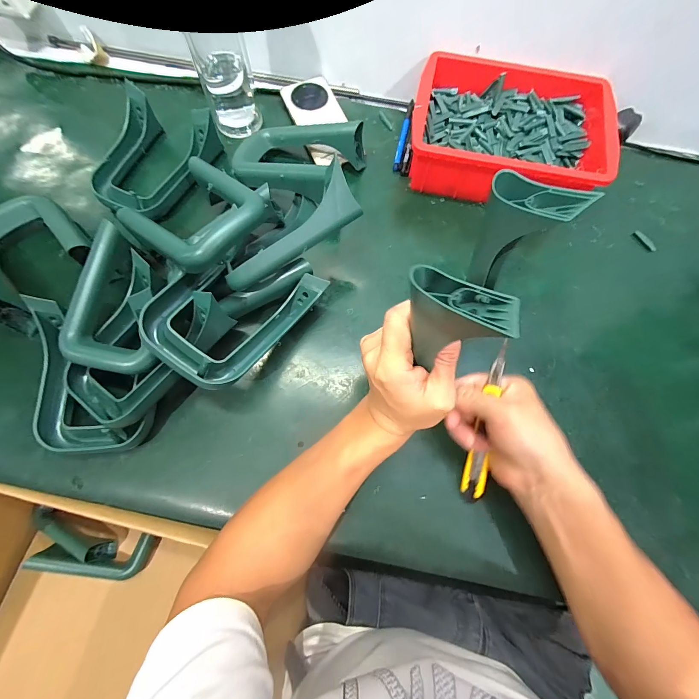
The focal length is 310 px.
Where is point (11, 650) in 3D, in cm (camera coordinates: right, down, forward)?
(-50.7, 45.2, 46.1)

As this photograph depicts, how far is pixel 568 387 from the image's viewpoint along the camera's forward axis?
0.356 metres

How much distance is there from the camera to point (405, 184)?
445 millimetres

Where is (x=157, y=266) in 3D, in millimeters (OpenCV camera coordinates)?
(-235, -101, 376)

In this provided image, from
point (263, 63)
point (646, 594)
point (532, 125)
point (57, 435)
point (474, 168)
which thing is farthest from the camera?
point (263, 63)

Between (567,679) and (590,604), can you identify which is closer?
(590,604)

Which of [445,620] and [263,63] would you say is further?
[263,63]

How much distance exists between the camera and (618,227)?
0.420 meters

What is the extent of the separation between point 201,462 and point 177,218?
315 millimetres

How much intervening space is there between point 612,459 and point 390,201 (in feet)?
1.357

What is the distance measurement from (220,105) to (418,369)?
0.499 m

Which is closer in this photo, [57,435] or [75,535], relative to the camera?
[57,435]

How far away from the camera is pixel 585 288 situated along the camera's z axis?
15.66 inches

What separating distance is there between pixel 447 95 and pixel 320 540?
58.6 cm

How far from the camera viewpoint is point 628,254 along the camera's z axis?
41.3 centimetres

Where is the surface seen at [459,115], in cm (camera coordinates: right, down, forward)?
(16.0, -33.9, 44.5)

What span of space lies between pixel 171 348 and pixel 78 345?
0.328ft

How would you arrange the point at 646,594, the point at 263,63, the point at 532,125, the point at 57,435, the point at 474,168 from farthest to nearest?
1. the point at 263,63
2. the point at 532,125
3. the point at 474,168
4. the point at 57,435
5. the point at 646,594

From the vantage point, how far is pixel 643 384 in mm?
368

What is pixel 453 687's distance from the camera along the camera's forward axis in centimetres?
24.0

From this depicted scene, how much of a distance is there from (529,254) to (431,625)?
444mm

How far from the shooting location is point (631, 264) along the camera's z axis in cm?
41.1

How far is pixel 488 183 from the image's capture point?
38.1cm
